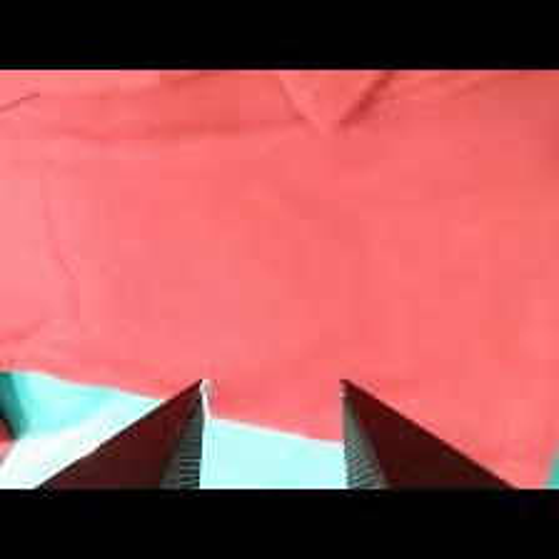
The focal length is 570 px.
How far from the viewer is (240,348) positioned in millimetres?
325

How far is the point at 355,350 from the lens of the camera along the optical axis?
11.56 inches

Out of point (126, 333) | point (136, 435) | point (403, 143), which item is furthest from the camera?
point (126, 333)

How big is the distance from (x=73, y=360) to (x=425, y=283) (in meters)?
0.244

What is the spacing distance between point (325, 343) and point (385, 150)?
0.102 m

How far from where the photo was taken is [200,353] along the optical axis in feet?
1.113

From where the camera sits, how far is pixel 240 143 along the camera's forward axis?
0.280 metres

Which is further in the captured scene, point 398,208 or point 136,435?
point 398,208

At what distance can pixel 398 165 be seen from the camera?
0.827ft

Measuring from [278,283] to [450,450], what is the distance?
19.1 cm

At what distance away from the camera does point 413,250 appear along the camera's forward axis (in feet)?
0.860

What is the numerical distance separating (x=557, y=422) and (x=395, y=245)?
0.354ft

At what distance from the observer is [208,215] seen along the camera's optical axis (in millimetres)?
305

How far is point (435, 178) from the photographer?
0.247 metres

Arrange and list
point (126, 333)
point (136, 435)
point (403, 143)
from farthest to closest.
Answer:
point (126, 333)
point (403, 143)
point (136, 435)

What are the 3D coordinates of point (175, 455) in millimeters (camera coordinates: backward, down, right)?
(-131, 33, -15)

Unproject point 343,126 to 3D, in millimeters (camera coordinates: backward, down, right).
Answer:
(-255, -82, 45)

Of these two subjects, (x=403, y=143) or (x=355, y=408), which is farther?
(x=403, y=143)

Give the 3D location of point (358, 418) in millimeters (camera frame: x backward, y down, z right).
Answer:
(-137, 26, 28)

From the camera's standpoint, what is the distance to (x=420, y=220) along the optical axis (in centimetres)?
25.6

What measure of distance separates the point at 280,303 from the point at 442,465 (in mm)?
199

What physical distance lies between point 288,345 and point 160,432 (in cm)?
18.8
